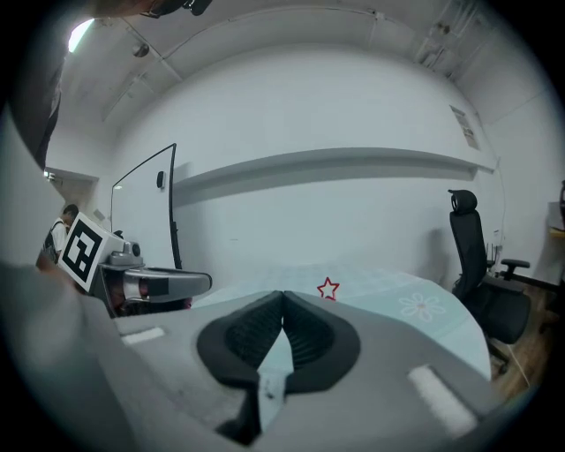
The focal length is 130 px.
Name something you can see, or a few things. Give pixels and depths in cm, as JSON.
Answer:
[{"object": "star", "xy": [328, 289], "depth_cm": 22.2}]

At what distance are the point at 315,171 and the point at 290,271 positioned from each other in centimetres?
69.7

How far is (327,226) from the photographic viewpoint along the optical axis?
0.882m

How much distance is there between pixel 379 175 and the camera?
0.832m

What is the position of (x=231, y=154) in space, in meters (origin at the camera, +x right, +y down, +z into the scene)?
(-0.345, -0.472, 0.797)

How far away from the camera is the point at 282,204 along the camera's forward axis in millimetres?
916

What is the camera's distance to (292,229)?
2.985 ft

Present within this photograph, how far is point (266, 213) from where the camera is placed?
929 millimetres

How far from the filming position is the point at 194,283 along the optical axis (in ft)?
0.459

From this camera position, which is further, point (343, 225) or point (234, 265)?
point (234, 265)

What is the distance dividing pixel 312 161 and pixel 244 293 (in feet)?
3.017

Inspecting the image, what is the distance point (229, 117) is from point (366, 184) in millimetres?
1125

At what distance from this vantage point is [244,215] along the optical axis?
0.947 metres

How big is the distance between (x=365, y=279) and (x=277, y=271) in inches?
20.58

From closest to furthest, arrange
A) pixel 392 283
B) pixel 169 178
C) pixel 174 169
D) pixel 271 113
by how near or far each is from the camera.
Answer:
pixel 392 283 → pixel 169 178 → pixel 271 113 → pixel 174 169

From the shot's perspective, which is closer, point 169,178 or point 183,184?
point 169,178

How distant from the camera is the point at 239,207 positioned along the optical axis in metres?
0.951

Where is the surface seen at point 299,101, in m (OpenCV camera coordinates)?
(0.116, -0.880, 0.743)
